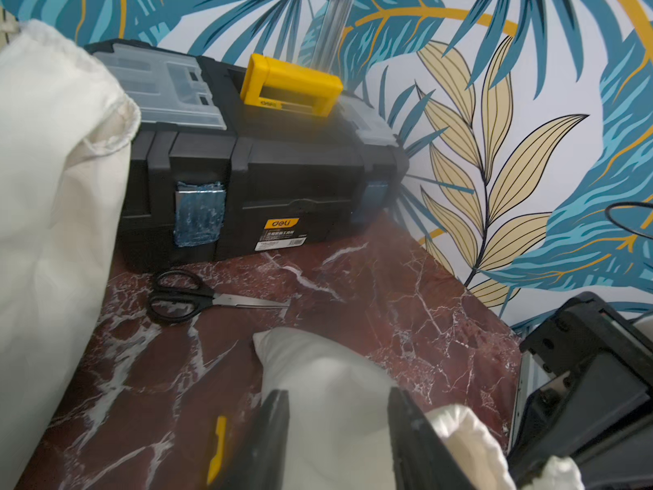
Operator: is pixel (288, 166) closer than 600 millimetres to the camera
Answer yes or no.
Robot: Yes.
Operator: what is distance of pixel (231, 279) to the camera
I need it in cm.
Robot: Approx. 39.4 centimetres.
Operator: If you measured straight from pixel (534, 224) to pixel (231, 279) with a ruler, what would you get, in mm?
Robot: Approx. 572 millimetres.
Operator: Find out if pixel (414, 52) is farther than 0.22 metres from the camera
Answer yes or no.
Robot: Yes.
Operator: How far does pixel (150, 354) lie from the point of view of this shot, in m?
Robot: Approx. 0.304 metres.
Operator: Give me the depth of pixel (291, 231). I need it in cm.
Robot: Approx. 42.1 centimetres.
